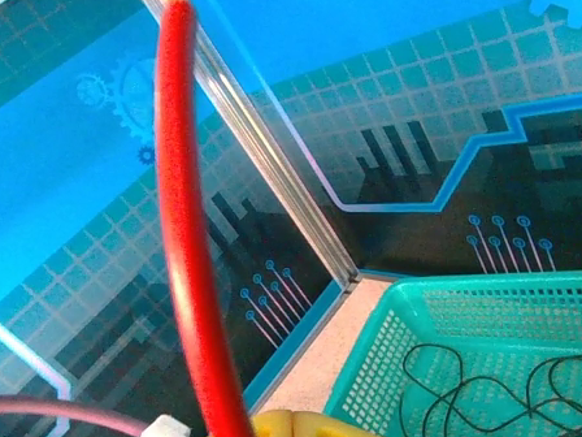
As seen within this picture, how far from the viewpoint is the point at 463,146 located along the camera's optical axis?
656 mm

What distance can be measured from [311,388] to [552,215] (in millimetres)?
444

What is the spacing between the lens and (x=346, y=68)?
0.694m

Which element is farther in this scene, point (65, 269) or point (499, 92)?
point (65, 269)

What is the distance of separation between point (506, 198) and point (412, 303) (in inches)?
7.62

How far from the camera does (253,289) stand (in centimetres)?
92.4

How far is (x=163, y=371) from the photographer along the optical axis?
32.26 inches

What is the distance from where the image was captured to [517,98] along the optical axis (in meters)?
0.563

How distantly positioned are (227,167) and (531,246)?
49.5 centimetres

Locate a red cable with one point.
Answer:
[195,258]

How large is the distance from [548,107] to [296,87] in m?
0.364

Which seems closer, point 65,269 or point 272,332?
point 65,269

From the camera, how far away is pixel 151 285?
2.644 feet

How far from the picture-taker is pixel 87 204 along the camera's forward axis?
2.443ft

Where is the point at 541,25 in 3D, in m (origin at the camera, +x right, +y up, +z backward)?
(0.240, 0.185, -0.498)

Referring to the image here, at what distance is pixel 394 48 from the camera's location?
62.4 centimetres

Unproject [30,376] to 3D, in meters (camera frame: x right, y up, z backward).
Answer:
(-0.368, -0.223, -0.698)

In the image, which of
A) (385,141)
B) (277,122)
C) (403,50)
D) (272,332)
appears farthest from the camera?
(272,332)
